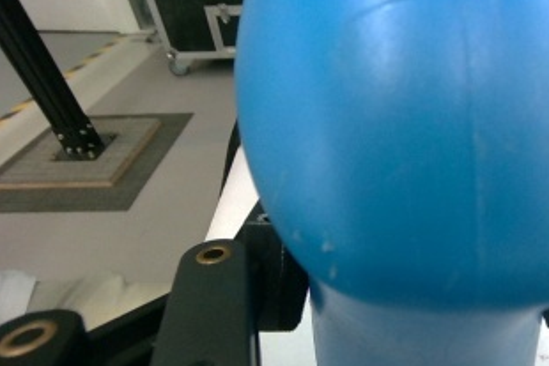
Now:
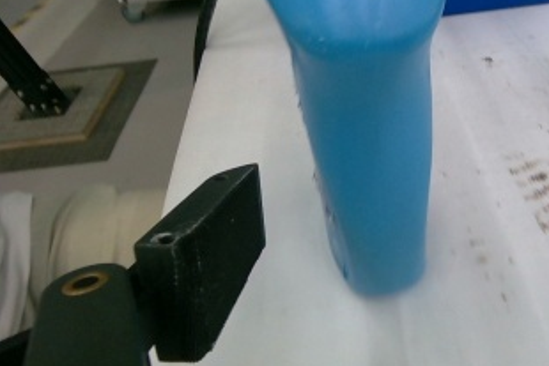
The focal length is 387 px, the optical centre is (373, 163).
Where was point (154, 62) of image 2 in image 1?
[190, 116]
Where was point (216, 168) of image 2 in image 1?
hidden
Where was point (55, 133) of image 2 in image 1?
[84, 177]
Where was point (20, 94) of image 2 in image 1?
[60, 137]
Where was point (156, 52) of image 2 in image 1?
[194, 106]
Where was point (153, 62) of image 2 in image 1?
[189, 116]
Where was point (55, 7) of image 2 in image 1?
[111, 57]
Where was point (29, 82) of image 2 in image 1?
[70, 126]
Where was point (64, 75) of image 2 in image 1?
[104, 120]
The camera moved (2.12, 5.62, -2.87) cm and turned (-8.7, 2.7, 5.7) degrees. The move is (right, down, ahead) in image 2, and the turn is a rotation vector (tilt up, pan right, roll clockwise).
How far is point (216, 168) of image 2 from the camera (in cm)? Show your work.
Match in image 1: hidden, so can't triangulate
Depth ≈ 26.4 cm
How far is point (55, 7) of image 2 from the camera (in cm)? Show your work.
Match in image 1: (111, 57)
Lens distortion: small
Corrected for the turn = (111, 57) rotated by (8.7, -2.7, -5.7) degrees = (56, 16)
Shift in y = 16 - 7 = 9 px, too small to triangulate
Depth ≈ 201.0 cm
